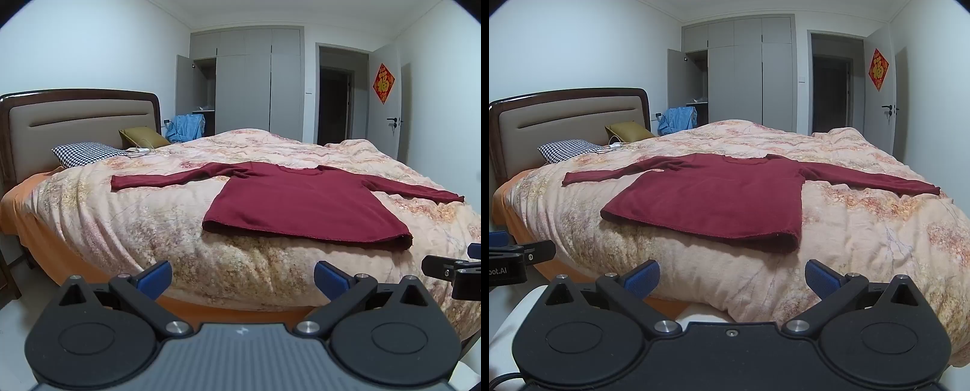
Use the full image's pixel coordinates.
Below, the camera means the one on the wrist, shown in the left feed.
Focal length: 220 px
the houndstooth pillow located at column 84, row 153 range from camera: 1060 mm
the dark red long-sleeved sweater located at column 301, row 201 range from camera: 495 mm
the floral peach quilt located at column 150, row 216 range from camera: 458 mm
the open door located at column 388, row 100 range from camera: 2102 mm
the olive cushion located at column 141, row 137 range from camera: 1784 mm
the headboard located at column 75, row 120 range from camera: 1225 mm
